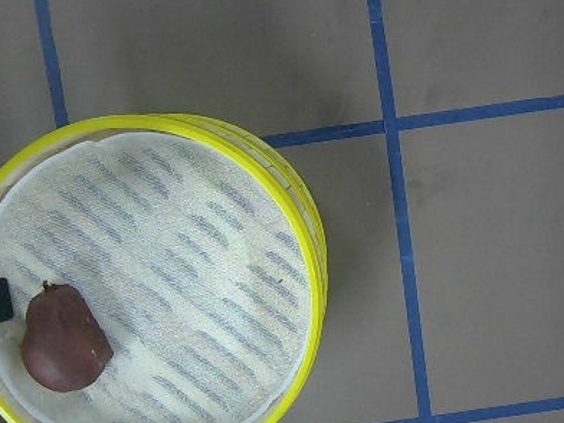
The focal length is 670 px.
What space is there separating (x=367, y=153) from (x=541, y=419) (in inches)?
10.11

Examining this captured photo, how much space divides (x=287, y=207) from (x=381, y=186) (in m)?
0.15

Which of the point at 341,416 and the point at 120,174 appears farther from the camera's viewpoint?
the point at 341,416

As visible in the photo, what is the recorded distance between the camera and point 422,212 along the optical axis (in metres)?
0.50

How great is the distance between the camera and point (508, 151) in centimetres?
49.1

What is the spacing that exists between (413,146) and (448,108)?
3.8cm

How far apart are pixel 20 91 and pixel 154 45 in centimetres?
10.6

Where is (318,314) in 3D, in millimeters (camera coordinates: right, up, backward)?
(22, -60, -389)

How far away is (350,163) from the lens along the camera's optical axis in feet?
1.65

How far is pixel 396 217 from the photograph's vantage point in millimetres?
505

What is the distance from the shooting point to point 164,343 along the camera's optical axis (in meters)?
0.45

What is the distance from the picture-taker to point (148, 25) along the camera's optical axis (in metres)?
0.50

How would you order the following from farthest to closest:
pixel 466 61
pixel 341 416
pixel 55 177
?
1. pixel 341 416
2. pixel 466 61
3. pixel 55 177

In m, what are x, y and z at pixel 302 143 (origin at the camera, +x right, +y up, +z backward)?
(0.016, 0.052, -0.503)

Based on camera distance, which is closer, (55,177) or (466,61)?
(55,177)

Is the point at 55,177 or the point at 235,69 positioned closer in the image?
the point at 55,177

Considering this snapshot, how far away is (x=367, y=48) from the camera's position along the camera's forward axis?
0.49 metres

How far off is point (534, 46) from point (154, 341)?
34.4 cm

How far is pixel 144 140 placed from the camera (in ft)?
1.40

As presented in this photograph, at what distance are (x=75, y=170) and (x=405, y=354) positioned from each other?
0.917 feet

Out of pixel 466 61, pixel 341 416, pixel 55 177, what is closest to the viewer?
pixel 55 177

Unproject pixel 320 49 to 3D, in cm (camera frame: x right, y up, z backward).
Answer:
(2.8, 12.0, -49.2)

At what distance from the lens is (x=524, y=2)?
0.47 metres
